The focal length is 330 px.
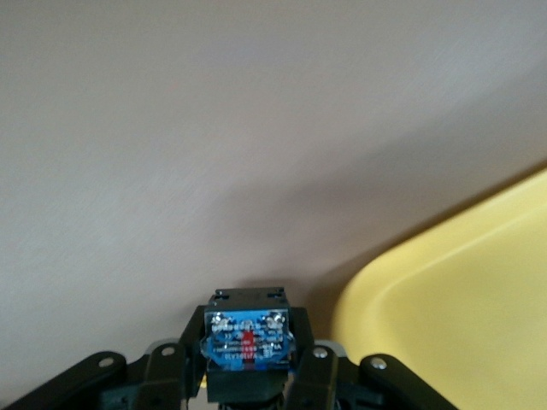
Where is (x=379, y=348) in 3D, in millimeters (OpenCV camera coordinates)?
(53, 73, 167)

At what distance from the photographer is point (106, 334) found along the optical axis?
181 mm

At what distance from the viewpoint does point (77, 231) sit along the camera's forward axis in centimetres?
18.0

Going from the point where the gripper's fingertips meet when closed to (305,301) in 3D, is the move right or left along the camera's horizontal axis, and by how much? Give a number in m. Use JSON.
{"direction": "right", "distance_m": 0.027}

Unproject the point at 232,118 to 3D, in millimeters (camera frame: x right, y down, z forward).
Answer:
(-23, -46, 174)

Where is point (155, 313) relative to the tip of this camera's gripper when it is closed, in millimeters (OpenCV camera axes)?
(-54, -2, 16)

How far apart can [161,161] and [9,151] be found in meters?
0.085

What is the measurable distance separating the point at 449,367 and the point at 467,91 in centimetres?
14.4

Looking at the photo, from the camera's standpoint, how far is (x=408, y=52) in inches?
6.65

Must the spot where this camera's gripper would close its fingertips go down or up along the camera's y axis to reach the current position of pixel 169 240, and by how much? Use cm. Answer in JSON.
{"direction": "up", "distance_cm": 4.1}

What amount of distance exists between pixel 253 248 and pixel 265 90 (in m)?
0.083

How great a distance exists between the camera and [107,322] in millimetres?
181

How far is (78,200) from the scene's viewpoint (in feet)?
0.587

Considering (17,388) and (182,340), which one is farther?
(17,388)

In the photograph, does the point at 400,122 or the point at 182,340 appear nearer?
the point at 182,340

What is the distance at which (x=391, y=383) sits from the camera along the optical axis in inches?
3.90

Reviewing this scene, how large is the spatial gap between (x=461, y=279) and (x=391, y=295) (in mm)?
38

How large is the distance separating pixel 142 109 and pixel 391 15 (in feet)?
0.457

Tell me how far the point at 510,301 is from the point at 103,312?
217 mm

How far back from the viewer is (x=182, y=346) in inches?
4.74

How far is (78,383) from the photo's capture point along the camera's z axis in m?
0.099

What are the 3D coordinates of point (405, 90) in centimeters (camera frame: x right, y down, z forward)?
(6.7, -6.0, 17.0)

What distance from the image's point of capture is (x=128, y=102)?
17.6 cm

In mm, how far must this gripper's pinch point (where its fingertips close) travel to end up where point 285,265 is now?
35
